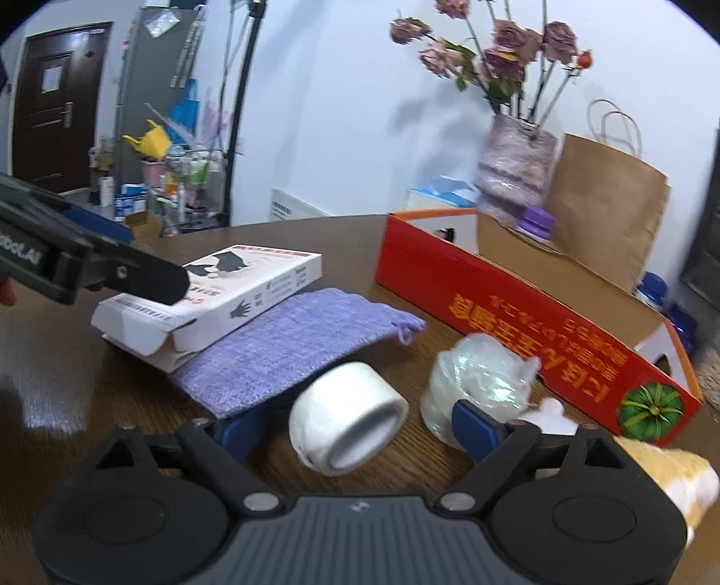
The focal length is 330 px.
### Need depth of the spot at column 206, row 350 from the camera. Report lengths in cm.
Roughly 16.4 centimetres.

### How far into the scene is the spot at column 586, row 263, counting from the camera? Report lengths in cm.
Estimated at 45.0 centimetres.

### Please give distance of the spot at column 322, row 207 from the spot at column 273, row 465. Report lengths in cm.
Just about 98.7 centimetres.

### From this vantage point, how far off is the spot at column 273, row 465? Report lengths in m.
Roughly 0.148 metres.

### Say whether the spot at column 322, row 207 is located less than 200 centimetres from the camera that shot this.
yes

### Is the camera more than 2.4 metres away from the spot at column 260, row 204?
no

